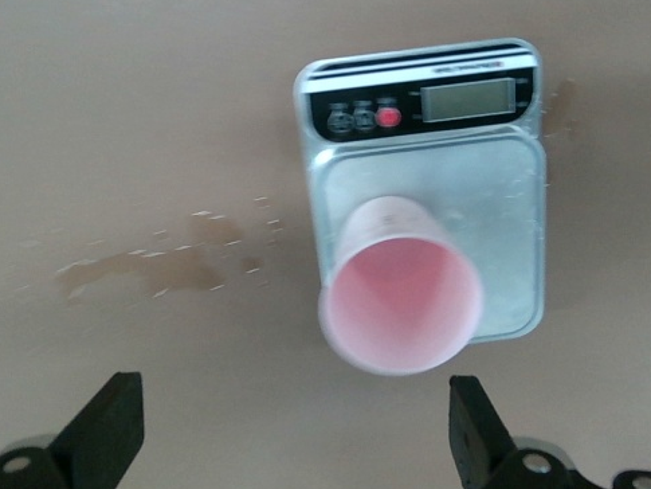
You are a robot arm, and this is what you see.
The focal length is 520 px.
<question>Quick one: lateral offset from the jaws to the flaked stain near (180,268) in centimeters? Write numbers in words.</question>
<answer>left ten centimetres</answer>
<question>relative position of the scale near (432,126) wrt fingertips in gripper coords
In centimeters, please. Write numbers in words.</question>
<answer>right seven centimetres, up nine centimetres, forward sixteen centimetres</answer>
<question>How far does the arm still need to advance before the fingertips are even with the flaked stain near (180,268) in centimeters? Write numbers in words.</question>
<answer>twenty-one centimetres</answer>
